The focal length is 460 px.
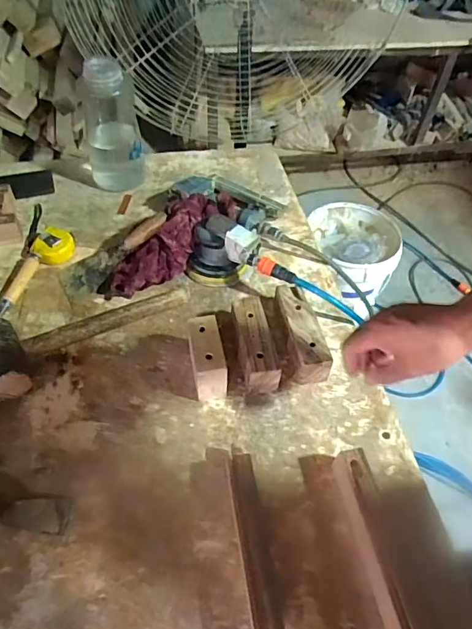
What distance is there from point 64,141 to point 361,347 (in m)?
1.40

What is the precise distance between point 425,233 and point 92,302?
160.6 cm

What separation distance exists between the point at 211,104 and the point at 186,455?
1.61 metres

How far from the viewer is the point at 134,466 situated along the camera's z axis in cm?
58.1

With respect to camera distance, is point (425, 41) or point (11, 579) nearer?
point (11, 579)

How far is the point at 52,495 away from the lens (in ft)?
1.83

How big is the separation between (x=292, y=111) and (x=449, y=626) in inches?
78.57

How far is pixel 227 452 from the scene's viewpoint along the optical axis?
0.59 m

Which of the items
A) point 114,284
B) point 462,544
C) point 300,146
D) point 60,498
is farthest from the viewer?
point 300,146

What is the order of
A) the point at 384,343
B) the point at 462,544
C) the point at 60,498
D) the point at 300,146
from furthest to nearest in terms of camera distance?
the point at 300,146 > the point at 462,544 > the point at 60,498 > the point at 384,343

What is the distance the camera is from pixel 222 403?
0.64 meters

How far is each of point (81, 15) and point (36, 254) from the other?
1.978 feet

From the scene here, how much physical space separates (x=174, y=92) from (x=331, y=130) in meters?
0.67

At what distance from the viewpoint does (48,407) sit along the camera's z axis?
0.63 m

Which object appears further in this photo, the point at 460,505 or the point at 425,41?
the point at 425,41

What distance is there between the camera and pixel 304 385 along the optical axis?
0.67 metres

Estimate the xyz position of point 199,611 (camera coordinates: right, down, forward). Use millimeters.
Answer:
(-38, 313, 489)

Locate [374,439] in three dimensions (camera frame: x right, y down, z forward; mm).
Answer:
(184, 165, 615)

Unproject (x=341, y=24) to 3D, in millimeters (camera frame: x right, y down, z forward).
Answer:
(372, -1026, 1642)

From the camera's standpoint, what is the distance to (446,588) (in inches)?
20.15

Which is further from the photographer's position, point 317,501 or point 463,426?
point 463,426

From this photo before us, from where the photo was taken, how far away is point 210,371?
0.59 metres

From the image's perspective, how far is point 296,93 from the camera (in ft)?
6.79
